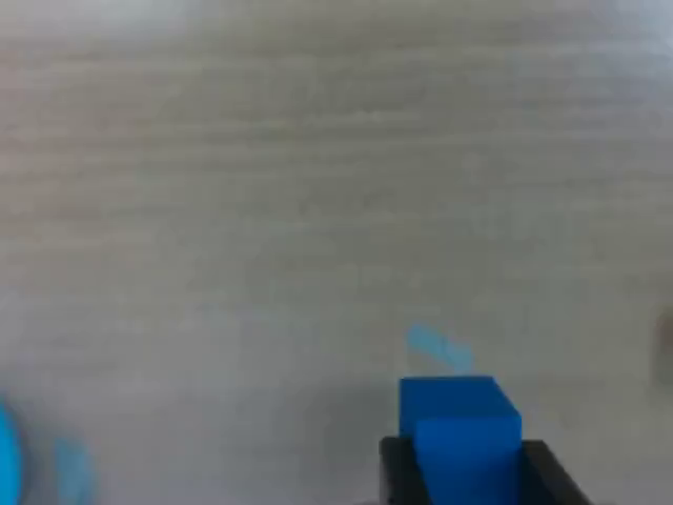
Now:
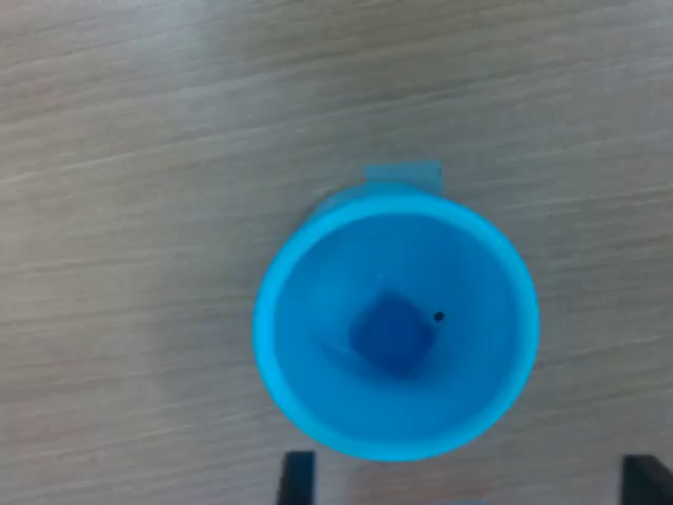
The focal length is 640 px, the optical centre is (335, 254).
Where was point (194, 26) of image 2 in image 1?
out of view
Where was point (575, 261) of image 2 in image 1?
[177, 471]
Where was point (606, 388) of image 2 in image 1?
out of view
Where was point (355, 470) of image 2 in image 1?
out of view
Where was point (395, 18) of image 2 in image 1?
out of view
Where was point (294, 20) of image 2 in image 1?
out of view
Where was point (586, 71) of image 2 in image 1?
[178, 223]
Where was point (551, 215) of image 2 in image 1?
[140, 407]
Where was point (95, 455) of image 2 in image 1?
out of view
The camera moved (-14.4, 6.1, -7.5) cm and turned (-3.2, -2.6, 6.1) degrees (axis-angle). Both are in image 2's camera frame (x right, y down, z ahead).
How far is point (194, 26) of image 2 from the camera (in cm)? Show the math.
In image 1: out of view, so can't triangulate
Depth by eye ≈ 26.3 cm
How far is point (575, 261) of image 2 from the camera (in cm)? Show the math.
In image 1: (177, 471)
Lens distortion: small
Corrected for the turn = (177, 471) rotated by (3.2, 2.6, -6.1) degrees = (231, 444)
Parallax in x = 231 - 575 = -344 px
Pixels from centre = 231 - 335 = -104 px
Depth = (focal length × move right - pixels from centre × move ahead) / parallax = (640 × (-14.4) - (-104) × (-7.5)) / (-344) = (-9216 - 780) / (-344) = -9996 / (-344) = 29.1 cm
